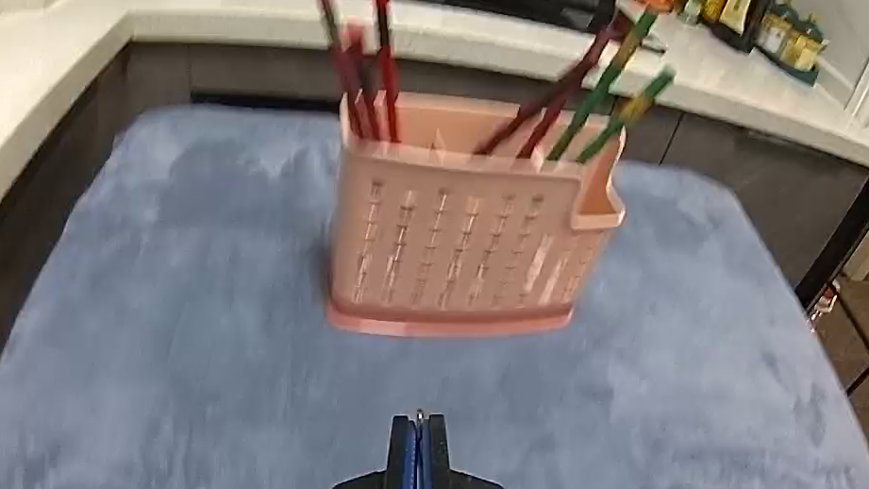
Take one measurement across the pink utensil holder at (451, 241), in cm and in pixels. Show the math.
Actual size ≈ 16.1 cm
Opposite edges: (471, 335), (484, 102)
Size in the image = √((484 - 471)² + (335 - 102)²) = 233 px
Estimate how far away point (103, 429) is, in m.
0.305
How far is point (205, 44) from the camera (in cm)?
66.7
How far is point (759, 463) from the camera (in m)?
0.367
